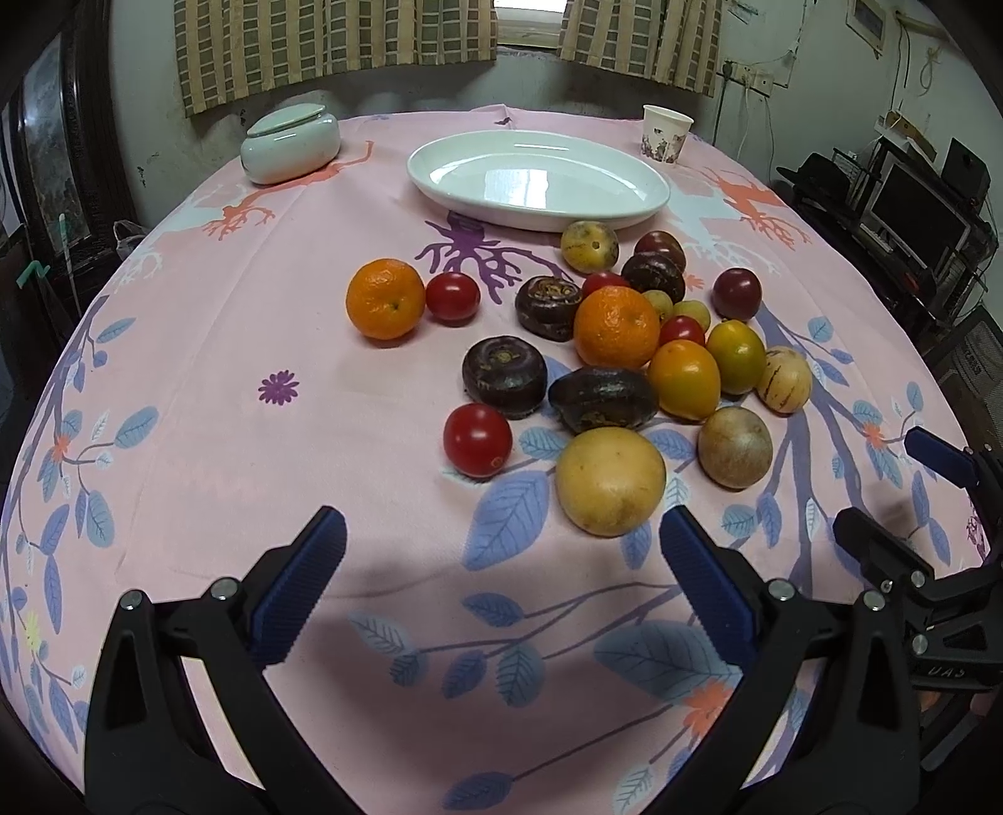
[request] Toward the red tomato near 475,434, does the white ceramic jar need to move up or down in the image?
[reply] Down
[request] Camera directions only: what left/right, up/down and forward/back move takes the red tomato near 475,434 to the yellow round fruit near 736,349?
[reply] Right by 14.0 centimeters, then up by 4.1 centimeters, then forward by 2.9 centimeters
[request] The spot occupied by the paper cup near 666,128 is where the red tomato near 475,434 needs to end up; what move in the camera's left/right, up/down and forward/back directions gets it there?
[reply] Right by 22.9 centimeters, then up by 37.1 centimeters, then forward by 23.1 centimeters
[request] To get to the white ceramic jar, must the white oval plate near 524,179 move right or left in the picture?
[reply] Left
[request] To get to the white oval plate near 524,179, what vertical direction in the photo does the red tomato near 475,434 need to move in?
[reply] Up
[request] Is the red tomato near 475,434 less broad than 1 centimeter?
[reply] Nope
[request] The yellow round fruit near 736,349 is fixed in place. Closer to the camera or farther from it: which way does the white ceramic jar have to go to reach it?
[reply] Closer
